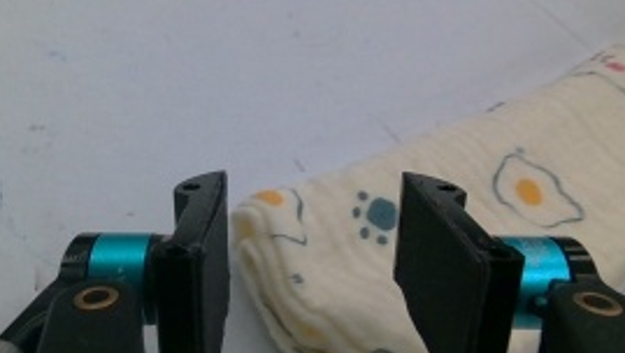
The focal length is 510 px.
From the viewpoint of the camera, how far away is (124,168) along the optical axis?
6.12 inches

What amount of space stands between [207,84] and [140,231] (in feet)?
0.219

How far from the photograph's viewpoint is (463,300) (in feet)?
0.254

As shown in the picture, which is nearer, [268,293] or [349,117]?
[268,293]

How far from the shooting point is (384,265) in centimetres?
14.1

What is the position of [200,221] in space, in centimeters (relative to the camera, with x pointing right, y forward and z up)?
(-1.8, 7.9, -0.7)

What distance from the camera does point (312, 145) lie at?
0.601 ft

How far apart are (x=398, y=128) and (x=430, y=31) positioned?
2.86 inches

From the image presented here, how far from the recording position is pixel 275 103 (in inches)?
7.51

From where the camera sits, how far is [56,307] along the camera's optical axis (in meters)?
0.062

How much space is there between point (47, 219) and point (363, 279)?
0.091 metres

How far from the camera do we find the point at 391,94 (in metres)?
0.212

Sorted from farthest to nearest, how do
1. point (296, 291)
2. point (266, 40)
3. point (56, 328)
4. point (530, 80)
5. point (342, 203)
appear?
point (530, 80), point (266, 40), point (342, 203), point (296, 291), point (56, 328)

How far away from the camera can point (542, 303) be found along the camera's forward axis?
0.078 m

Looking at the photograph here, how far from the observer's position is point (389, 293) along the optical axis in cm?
12.1

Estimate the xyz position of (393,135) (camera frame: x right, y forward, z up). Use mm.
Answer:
(30, 197, 15)

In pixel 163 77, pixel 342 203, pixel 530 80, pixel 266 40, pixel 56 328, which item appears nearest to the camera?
pixel 56 328

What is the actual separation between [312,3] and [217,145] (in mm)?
100

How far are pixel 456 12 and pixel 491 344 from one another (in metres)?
0.222

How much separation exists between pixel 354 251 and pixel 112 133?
0.088 meters

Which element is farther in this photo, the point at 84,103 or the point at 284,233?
the point at 84,103

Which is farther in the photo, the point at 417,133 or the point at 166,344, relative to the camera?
the point at 417,133

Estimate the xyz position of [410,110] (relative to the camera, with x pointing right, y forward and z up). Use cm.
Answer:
(3.9, 20.9, 2.7)
